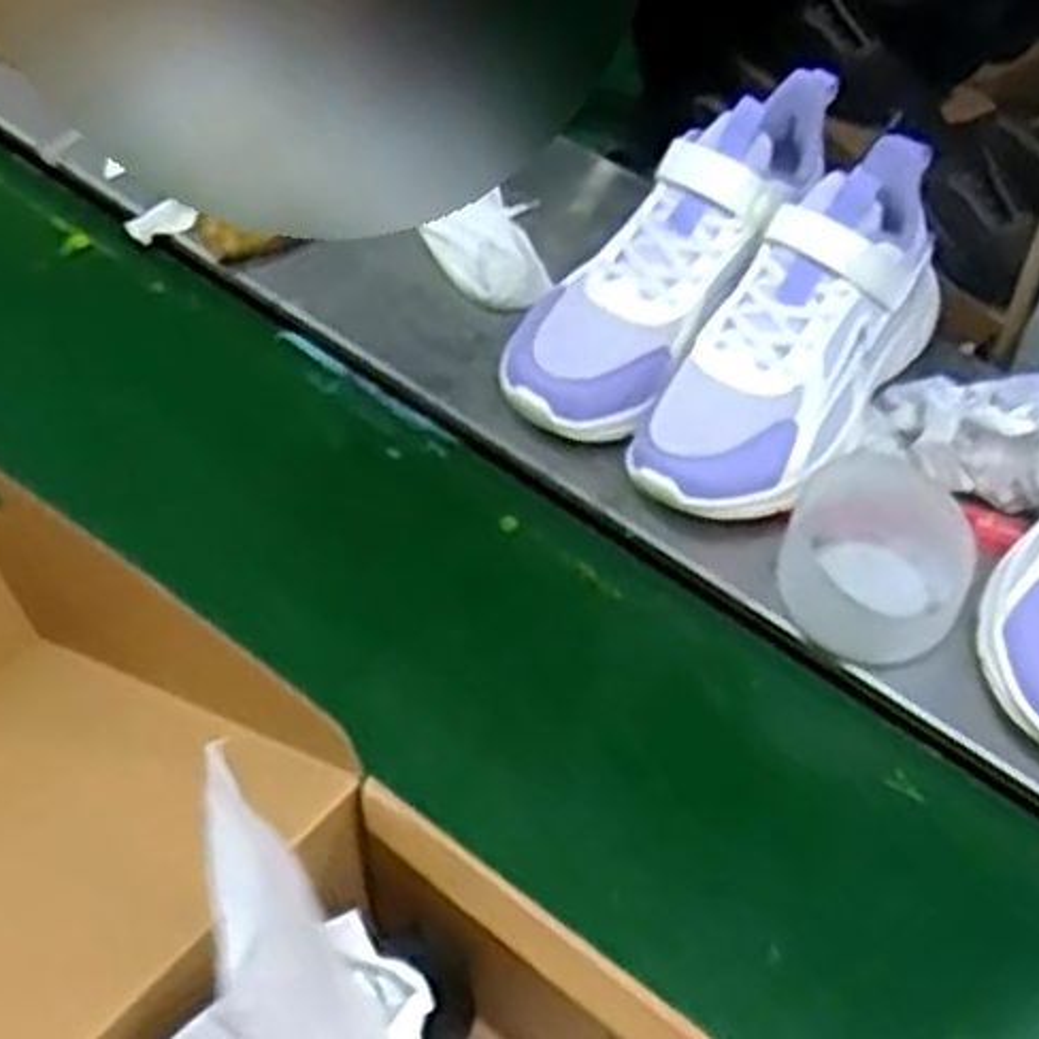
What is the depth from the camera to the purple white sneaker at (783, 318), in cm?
75.5
